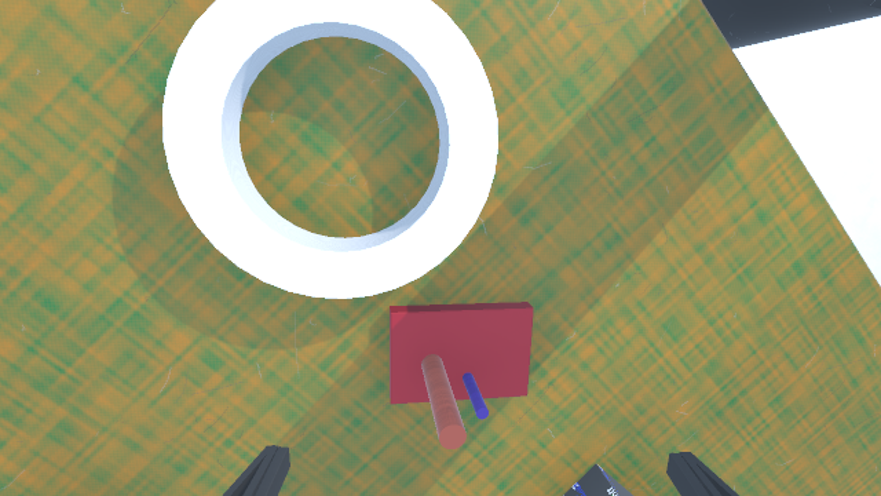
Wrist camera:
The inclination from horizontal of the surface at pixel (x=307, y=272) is 0 degrees.
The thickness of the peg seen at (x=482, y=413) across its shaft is 0.5 cm.
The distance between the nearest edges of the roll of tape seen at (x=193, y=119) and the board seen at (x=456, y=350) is 1.5 cm.
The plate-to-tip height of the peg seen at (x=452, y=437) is 5.1 cm.
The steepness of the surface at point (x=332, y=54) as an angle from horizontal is 0 degrees.
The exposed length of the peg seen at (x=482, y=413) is 2.8 cm.
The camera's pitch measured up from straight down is 16 degrees.
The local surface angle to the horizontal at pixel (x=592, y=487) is 90 degrees.
